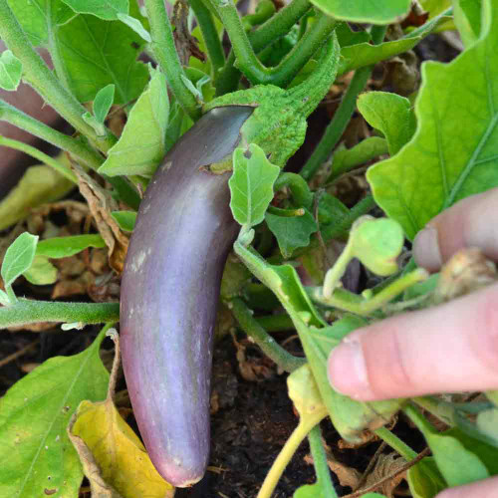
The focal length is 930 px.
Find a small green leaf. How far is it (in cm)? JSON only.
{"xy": [142, 133], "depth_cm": 30.5}
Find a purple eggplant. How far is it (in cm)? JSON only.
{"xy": [177, 295], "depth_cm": 30.2}
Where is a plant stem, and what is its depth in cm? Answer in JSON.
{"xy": [341, 114], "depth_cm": 40.6}
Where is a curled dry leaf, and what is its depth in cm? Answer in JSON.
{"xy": [104, 217], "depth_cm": 37.7}
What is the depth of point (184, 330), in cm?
30.0
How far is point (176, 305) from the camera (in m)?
0.301
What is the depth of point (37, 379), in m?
0.367
